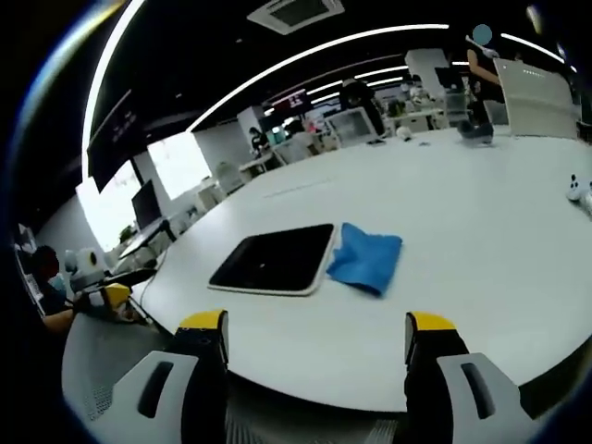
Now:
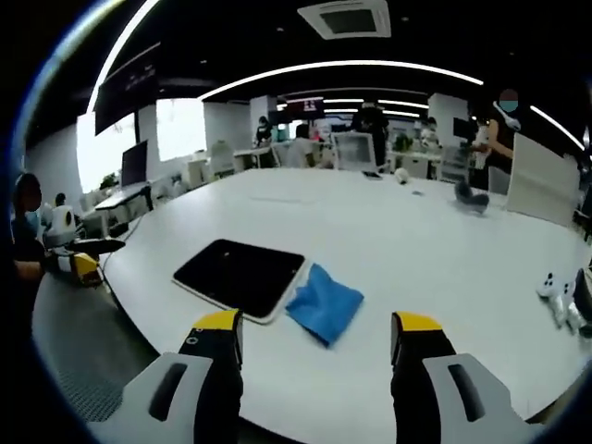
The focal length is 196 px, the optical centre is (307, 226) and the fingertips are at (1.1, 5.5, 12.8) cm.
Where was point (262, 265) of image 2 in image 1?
[293, 244]
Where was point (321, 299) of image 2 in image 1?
[360, 253]
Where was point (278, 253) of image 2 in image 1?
[307, 229]
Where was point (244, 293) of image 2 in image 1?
[282, 274]
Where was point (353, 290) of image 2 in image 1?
[390, 237]
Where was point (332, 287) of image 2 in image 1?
[368, 240]
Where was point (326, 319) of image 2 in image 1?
[371, 269]
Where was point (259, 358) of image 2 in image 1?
[305, 329]
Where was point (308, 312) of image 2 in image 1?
[350, 268]
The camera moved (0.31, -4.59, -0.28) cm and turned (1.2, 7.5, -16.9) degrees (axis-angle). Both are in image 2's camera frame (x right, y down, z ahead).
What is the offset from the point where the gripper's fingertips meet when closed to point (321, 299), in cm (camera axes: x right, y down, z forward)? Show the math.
Same point in image 1: (360, 253)
Lens distortion: too large to triangulate
Depth ≈ 24.8 cm
Right of the camera ≈ 1.9 cm
Down from the camera ≈ 9.6 cm
From the fingertips = (right, down, depth) - fingertips = (1.9, 9.6, 24.8) - (1.1, 5.5, 12.8) = (0.8, 4.1, 12.0) cm
If I closed now, would that point be between the fingertips? no
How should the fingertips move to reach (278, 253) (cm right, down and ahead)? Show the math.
Same point in image 1: (307, 229)
Lens distortion: small
Corrected for the turn = (307, 229) rotated by (-1.2, -7.5, 16.9) degrees = (280, 229)
Shift in y = 229 - 253 = -24 px
Pixels from centre = 229 - 226 = 3 px
Depth = (focal length * move down - pixels from centre * move ahead) / shift = (196 * (-4.59) - 3 * (-0.28)) / (-24) = (-899.64 - (-0.84)) / (-24) = -898.8 / (-24) = 37.4 cm
Right of the camera = (x - centre x) * depth / focal length = (278 - 307) * 37.4 / 196 = -5.5 cm
Down from the camera = (y - centre y) * depth / focal length = (253 - 226) * 37.4 / 196 = 5.2 cm
From the fingertips = (right, down, depth) - fingertips = (-5.5, 5.2, 37.4) - (1.1, 5.5, 12.8) = (-6.6, -0.3, 24.6) cm
If I closed now, would that point be between the fingertips? no
